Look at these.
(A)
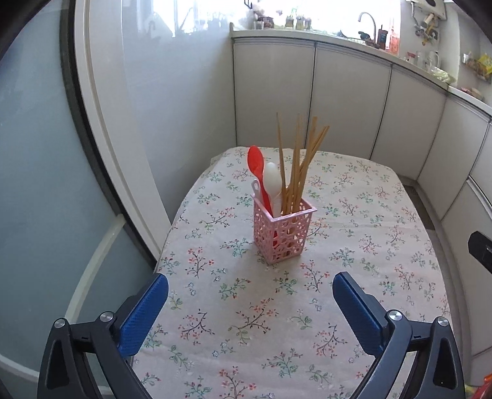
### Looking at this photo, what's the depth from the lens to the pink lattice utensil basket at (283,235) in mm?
The camera depth at the pink lattice utensil basket at (283,235) is 292 mm.

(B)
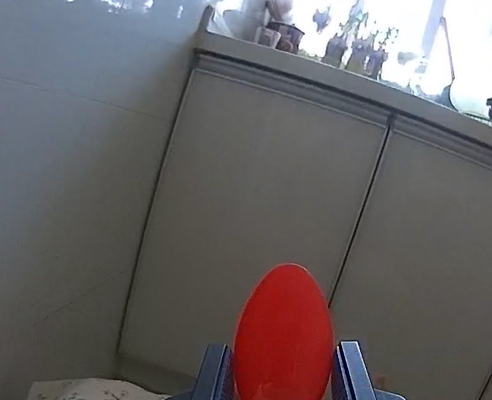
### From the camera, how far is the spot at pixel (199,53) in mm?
The estimated depth of the spot at pixel (199,53) from the camera is 897 mm.

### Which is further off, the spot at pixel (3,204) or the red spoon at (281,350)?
Ranking the spot at pixel (3,204) and the red spoon at (281,350) by depth, the farther comes out as the spot at pixel (3,204).

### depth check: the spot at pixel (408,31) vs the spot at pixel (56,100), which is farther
Of the spot at pixel (408,31) and the spot at pixel (56,100), the more remote from the camera is the spot at pixel (408,31).

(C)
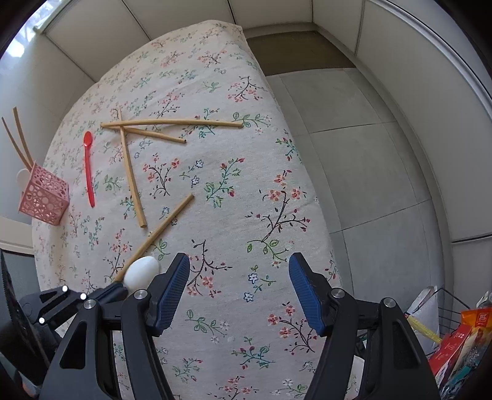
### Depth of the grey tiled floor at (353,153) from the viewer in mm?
The image puts the grey tiled floor at (353,153) at a depth of 475 mm.

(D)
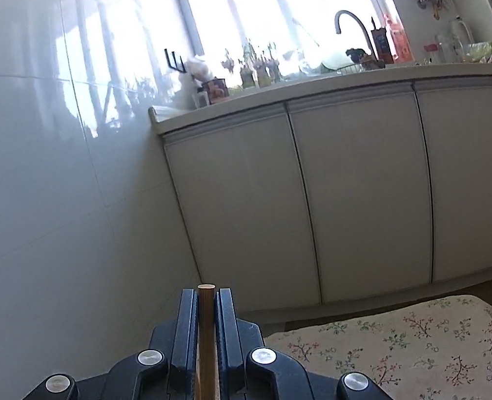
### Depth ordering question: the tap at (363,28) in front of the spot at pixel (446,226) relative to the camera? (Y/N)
N

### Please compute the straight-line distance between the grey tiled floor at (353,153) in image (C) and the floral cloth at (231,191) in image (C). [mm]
Measured in 3D, the distance from the grey tiled floor at (353,153) in image (C) to the floral cloth at (231,191) in image (C) is 479 mm.

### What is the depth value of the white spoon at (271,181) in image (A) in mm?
The z-distance from the camera to the white spoon at (271,181) in image (A) is 302 mm.

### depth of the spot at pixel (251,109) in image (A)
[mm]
Relative to the camera, the spot at pixel (251,109) in image (A) sits at a depth of 1010 mm.

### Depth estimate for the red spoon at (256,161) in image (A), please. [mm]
The red spoon at (256,161) in image (A) lies at roughly 299 mm from the camera.

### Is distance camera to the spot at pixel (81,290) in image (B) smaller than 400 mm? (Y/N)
N

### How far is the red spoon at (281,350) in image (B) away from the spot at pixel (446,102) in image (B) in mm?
The vector from the red spoon at (281,350) in image (B) to the spot at pixel (446,102) in image (B) has a length of 1355 mm.

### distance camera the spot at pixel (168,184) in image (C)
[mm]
Along the camera's viewing axis, the spot at pixel (168,184) in image (C) is 196 mm out.

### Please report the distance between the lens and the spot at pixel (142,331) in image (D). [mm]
In camera coordinates, the spot at pixel (142,331) in image (D) has a depth of 630 mm.

